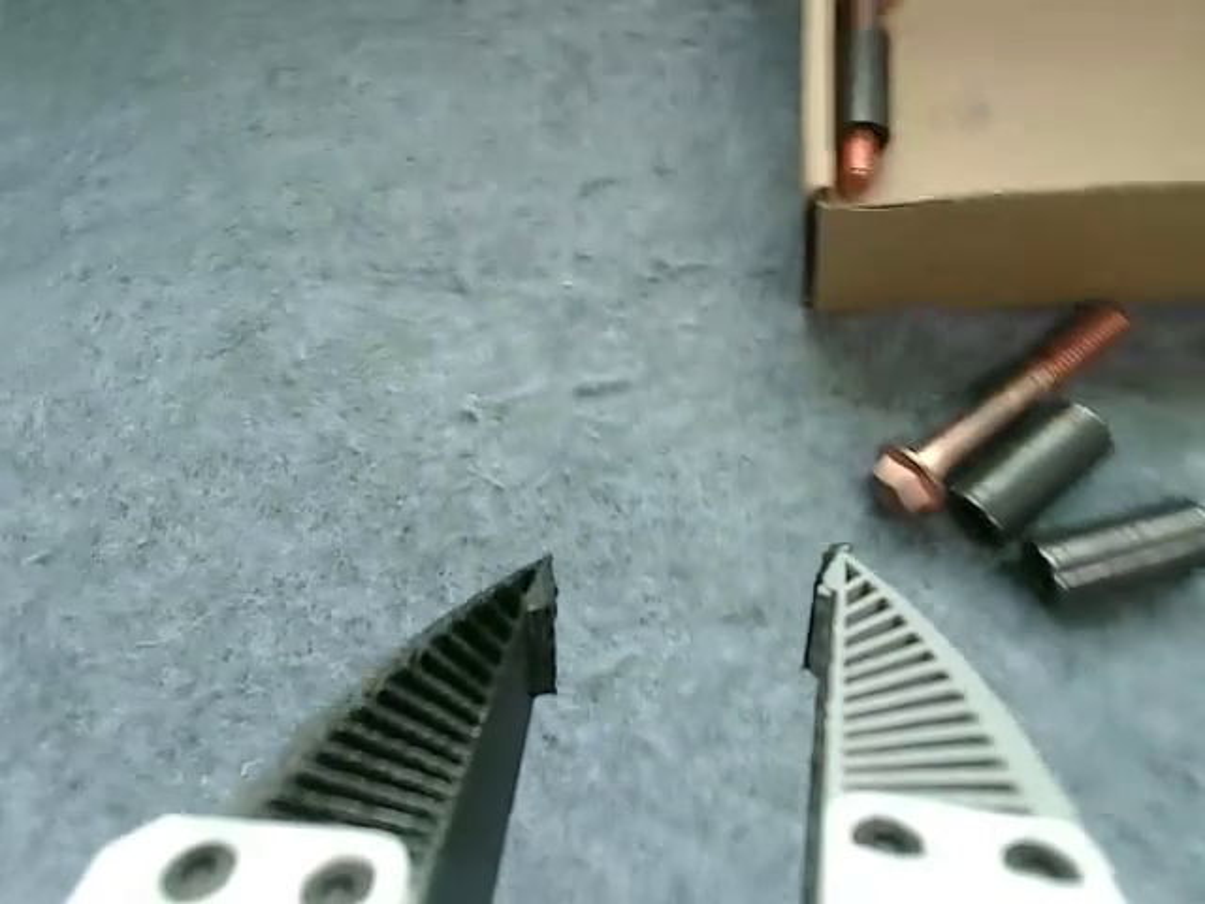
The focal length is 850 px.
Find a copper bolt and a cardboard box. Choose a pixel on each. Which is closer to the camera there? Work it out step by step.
Copper bolt: at (910, 475), depth ≈ 19.3 cm
Cardboard box: at (1106, 76), depth ≈ 23.2 cm
Comparison: 19.3 < 23.2
Closer: copper bolt
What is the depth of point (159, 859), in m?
0.072
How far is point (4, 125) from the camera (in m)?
0.335
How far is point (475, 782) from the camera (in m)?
0.093
